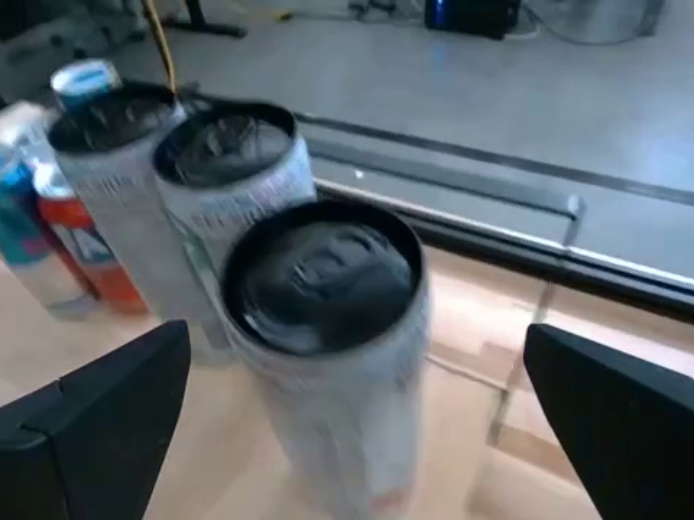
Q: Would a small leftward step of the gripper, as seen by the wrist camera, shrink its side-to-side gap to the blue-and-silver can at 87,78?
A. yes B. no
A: A.
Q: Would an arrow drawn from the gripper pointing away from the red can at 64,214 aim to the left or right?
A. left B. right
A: B.
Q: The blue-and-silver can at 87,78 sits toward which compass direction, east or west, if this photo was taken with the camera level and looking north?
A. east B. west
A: B.
